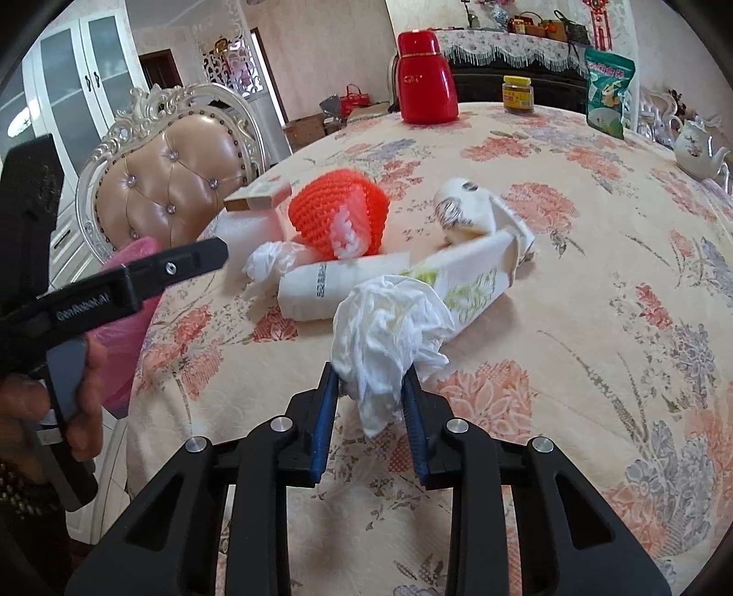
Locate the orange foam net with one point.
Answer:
(339, 216)

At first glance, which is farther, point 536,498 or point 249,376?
point 249,376

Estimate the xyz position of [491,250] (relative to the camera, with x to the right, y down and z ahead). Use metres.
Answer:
(0.070, -0.030, 0.149)

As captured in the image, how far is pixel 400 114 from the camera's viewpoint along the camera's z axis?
2.143 ft

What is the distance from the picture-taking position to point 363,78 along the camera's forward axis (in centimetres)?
291.5

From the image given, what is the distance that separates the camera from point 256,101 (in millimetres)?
2377

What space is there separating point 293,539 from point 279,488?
0.303 ft

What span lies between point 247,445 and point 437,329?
3.42 inches

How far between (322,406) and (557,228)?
26.3 centimetres

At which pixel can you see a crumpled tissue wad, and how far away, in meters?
[390, 321], 0.110 meters

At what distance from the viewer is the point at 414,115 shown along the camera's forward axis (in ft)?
1.737

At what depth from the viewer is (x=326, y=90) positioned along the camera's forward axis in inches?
121.73

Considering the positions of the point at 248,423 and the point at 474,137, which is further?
the point at 474,137

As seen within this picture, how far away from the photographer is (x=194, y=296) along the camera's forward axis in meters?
0.266

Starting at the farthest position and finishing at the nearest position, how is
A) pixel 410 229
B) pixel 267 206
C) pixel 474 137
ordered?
pixel 474 137, pixel 410 229, pixel 267 206

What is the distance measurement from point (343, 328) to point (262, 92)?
3550 millimetres

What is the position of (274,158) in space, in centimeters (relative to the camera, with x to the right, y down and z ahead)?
(-111.5, -171.5, 292.4)

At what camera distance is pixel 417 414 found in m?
0.083

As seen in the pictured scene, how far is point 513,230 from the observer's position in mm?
150
